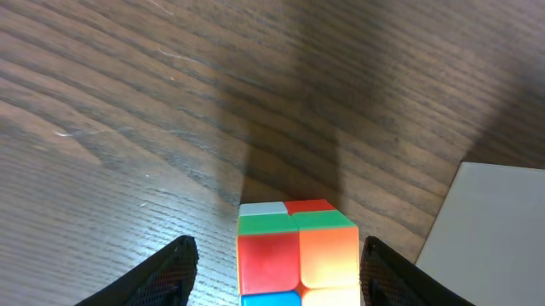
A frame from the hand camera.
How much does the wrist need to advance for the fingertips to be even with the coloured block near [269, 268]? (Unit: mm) 7 mm
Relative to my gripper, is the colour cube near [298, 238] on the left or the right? right
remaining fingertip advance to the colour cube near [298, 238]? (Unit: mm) 13 mm
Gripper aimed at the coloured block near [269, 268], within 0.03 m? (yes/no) yes
